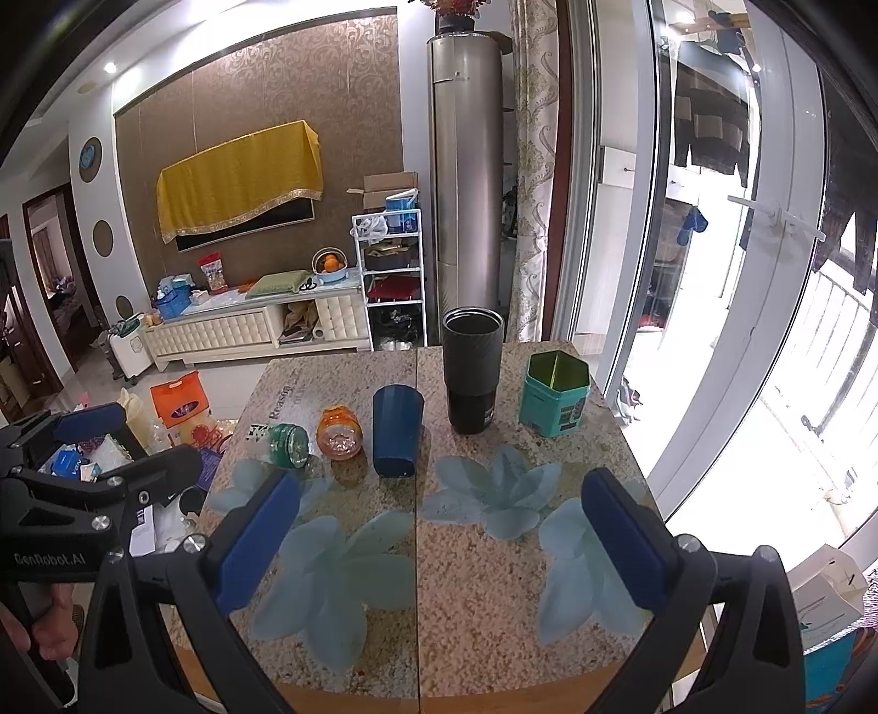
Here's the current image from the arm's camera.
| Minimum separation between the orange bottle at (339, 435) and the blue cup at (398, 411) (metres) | 0.023 |
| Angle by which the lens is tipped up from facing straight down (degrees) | 54 |
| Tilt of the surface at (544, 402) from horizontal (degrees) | 88 |
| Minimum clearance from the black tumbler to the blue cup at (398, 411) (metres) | 0.032 |
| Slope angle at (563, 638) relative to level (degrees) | 0 |
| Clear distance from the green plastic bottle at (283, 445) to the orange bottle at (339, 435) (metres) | 0.026 |
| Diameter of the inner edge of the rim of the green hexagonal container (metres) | 0.093 |
